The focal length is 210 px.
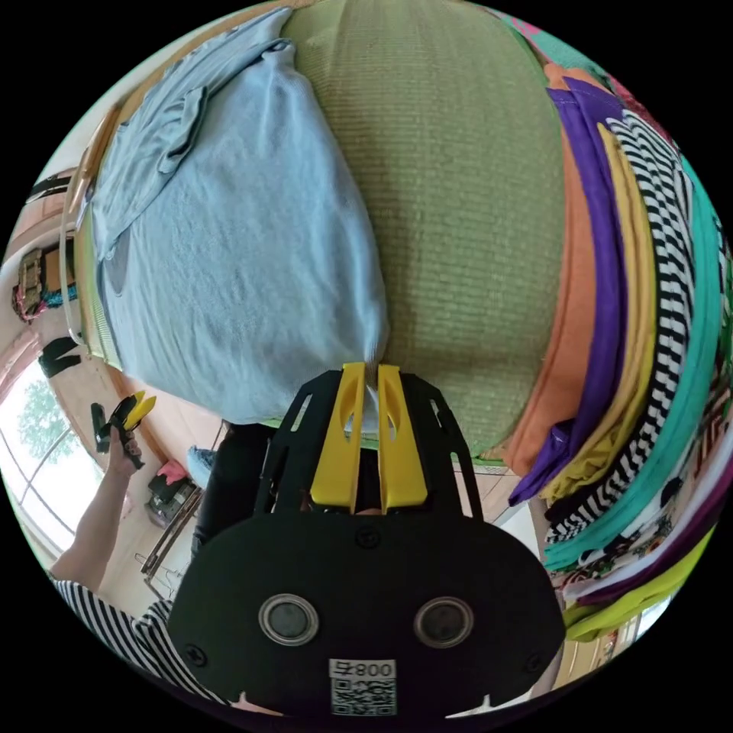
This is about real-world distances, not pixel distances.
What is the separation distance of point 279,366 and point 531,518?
6.032 ft

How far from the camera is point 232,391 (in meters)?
0.250

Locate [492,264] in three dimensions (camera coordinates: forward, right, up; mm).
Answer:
(139, 100, 85)

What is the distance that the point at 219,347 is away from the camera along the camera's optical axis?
0.225 meters

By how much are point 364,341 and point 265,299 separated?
106 mm

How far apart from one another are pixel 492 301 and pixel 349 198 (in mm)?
138

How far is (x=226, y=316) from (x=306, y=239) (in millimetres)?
127

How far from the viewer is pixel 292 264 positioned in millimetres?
169

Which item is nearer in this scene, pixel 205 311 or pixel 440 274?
pixel 440 274

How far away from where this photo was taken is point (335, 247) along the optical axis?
152mm

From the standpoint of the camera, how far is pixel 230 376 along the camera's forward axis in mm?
240

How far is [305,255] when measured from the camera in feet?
0.533

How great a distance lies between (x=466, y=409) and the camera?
19.7 centimetres

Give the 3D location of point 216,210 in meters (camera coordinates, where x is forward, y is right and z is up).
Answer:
(0.154, -0.157, 0.172)

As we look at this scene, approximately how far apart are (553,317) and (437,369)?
119 millimetres

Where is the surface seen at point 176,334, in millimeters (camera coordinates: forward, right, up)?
(235, -271, 56)

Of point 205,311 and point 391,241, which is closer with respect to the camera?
point 391,241

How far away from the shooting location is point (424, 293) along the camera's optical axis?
0.532 ft

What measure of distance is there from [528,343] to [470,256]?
0.090 meters

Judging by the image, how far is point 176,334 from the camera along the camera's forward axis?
0.235 m
